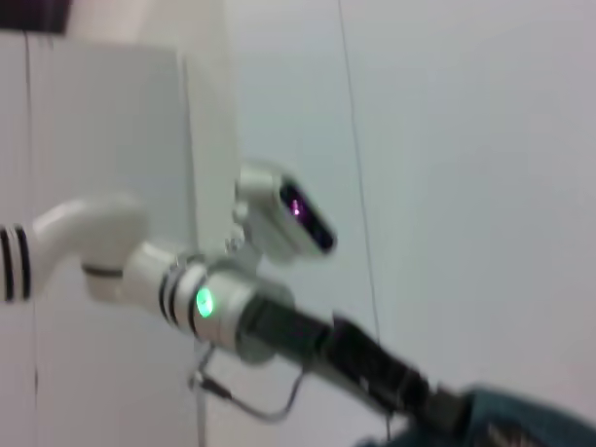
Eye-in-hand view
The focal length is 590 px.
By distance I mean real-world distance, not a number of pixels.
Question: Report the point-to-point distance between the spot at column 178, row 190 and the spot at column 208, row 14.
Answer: About 0.43 meters

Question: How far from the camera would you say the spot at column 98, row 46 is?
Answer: About 1.41 meters

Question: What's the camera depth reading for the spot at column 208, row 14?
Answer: About 1.18 meters

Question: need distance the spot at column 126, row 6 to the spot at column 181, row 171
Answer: About 0.72 meters

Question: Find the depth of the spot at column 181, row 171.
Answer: About 1.43 meters

